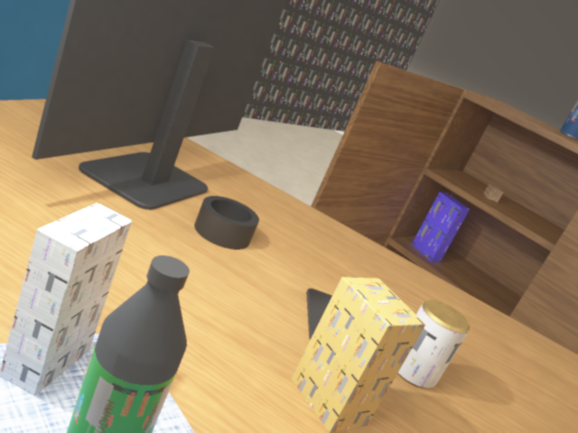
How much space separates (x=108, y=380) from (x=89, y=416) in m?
0.042

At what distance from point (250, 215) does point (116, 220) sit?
18.92 inches

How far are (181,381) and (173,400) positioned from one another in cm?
3.4

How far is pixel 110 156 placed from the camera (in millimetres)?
1164

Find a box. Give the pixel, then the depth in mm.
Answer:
[356, 353], 668 mm

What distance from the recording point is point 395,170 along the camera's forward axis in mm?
1578

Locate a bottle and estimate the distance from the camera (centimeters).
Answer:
(135, 356), 44.2 centimeters

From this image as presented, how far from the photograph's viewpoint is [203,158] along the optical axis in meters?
1.366

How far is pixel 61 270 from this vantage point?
20.49 inches

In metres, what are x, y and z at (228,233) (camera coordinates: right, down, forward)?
(-0.103, 0.028, 0.995)

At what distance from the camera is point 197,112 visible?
116.1 cm

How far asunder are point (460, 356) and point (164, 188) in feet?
1.984

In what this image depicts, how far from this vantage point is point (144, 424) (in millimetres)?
478

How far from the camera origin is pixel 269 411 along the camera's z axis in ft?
2.243

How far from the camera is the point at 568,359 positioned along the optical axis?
3.789 feet

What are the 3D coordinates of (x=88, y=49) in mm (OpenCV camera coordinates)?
(-274, -230, 811)

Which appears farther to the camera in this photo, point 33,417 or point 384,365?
point 384,365

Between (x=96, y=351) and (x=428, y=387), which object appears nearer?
(x=96, y=351)

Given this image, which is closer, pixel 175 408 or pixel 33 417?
pixel 33 417
